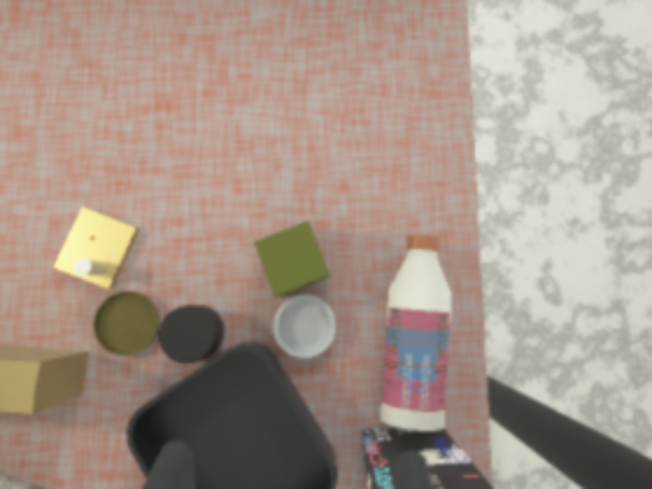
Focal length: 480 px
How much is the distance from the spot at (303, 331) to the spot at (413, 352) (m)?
0.11 metres.
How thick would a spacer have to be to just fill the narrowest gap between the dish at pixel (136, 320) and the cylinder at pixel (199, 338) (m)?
0.01 metres.
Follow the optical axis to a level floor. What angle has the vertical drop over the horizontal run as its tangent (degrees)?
84°.
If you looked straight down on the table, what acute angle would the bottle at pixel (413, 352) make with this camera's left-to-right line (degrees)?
85°.
